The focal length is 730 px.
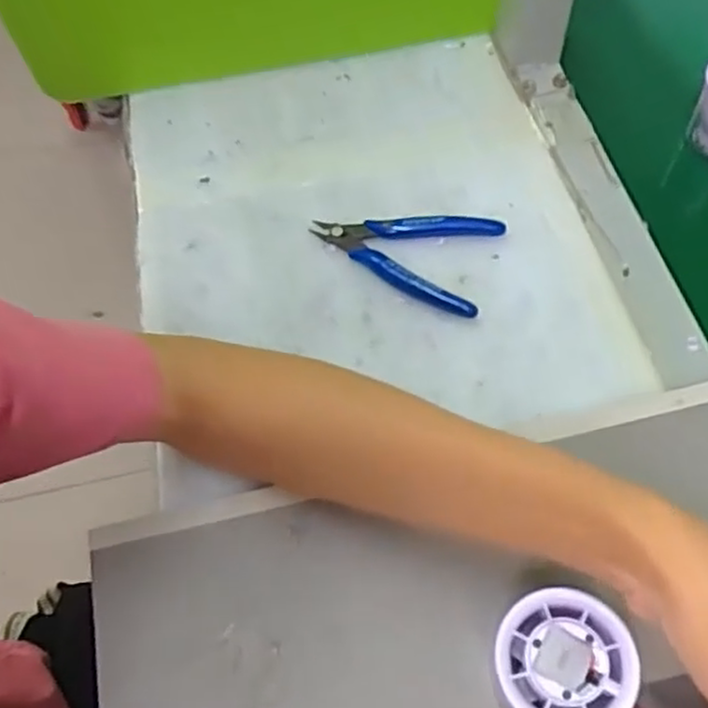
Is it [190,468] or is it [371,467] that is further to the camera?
[190,468]

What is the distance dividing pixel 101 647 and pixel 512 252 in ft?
1.113

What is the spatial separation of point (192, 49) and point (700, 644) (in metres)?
0.774

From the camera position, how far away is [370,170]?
0.526 metres

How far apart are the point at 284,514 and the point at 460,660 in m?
0.118

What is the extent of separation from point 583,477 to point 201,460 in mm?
211

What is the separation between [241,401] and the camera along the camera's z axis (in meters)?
0.355

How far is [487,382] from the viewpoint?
434 mm

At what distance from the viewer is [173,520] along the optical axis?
404mm

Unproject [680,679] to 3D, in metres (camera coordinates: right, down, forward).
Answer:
(0.155, 0.155, 0.348)

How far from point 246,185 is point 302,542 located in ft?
0.871

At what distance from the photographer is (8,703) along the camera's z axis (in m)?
0.457

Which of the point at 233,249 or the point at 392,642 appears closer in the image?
the point at 392,642

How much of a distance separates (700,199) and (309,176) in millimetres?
297

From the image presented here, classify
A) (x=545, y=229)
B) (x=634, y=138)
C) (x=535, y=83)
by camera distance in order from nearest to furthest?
(x=545, y=229), (x=535, y=83), (x=634, y=138)

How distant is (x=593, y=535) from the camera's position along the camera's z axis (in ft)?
0.947

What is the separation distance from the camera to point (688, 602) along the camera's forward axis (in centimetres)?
26.8

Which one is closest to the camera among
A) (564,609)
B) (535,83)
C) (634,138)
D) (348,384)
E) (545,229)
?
(564,609)

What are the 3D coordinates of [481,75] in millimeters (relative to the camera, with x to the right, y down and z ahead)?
(100, -220, 575)

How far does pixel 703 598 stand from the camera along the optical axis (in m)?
0.266

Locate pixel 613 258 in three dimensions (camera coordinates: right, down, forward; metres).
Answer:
(0.171, -0.063, 0.481)

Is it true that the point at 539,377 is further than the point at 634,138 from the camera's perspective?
No

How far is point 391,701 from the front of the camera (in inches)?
14.19
